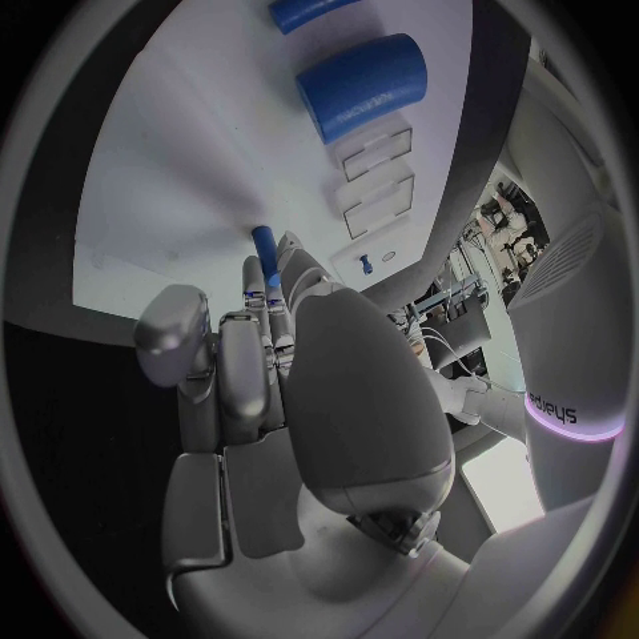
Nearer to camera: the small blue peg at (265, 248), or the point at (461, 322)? The small blue peg at (265, 248) sits closer.
